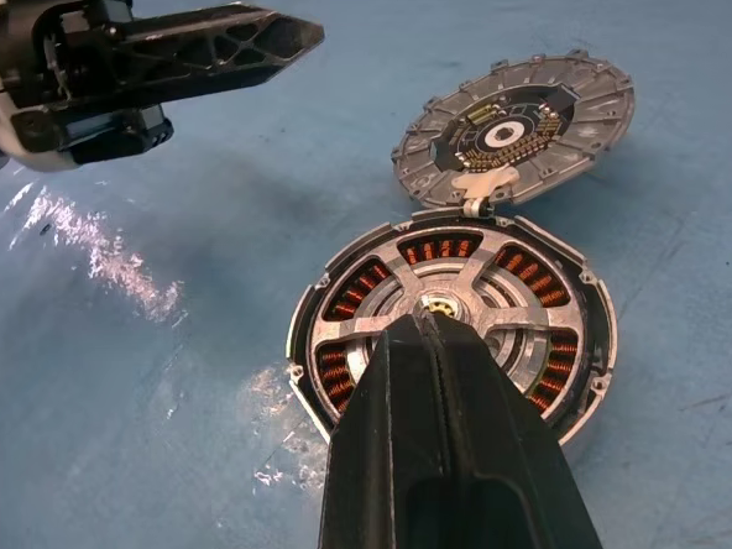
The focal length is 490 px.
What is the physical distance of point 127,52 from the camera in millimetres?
168

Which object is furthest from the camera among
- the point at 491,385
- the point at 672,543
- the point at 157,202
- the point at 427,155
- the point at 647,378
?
the point at 157,202

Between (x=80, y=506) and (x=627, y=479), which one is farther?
(x=80, y=506)

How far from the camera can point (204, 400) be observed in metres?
0.20

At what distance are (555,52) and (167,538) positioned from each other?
29.6 centimetres

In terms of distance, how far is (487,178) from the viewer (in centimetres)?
17.5

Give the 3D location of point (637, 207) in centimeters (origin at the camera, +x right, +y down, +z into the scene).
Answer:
(10.9, -2.7, 19.4)

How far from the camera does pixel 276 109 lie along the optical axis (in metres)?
0.30

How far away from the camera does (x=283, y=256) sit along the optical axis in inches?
9.08

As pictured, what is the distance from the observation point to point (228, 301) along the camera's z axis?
22.3 centimetres

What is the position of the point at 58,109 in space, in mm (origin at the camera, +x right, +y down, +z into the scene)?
(-109, -59, 171)

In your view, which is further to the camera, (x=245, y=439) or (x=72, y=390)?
(x=72, y=390)

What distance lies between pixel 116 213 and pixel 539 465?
0.942ft

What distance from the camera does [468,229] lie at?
167 millimetres

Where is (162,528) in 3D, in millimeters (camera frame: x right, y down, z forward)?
(-71, 89, 169)

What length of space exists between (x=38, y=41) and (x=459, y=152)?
0.517ft

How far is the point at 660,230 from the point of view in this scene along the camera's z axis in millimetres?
185

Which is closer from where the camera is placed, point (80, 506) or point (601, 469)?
point (601, 469)

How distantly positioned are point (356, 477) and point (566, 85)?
0.608 feet

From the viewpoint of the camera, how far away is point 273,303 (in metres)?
0.21

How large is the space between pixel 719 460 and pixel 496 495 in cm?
12.0

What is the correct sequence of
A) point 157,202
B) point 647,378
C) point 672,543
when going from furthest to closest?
1. point 157,202
2. point 647,378
3. point 672,543

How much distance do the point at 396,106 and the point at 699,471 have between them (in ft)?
0.72
